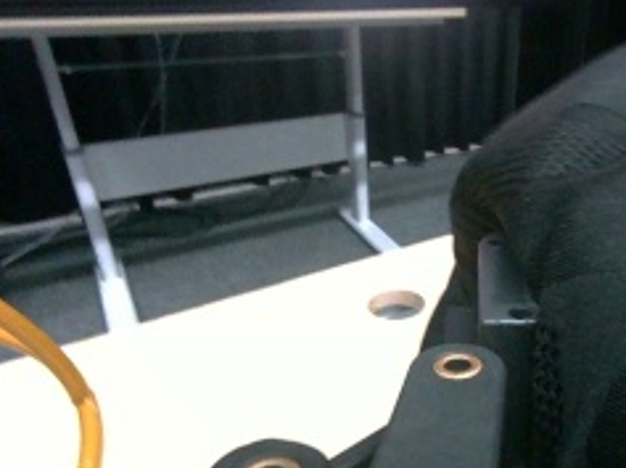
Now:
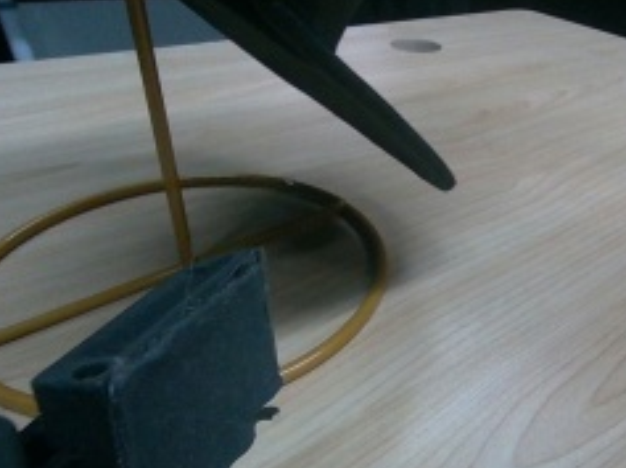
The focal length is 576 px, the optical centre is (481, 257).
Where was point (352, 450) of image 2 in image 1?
out of view
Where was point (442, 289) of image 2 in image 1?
out of view
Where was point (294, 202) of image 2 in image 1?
out of view
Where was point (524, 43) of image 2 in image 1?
hidden
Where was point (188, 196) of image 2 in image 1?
out of view
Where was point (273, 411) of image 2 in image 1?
out of view
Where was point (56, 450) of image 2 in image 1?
on the gripper
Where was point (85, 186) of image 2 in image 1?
out of view
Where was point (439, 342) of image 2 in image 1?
out of view
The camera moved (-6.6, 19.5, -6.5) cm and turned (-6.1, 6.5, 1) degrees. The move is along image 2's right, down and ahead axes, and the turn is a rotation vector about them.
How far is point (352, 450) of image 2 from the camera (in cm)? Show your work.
In image 1: out of view, so can't triangulate
Depth ≈ 17.3 cm
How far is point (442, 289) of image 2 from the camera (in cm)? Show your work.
In image 1: out of view, so can't triangulate
Depth ≈ 24.4 cm
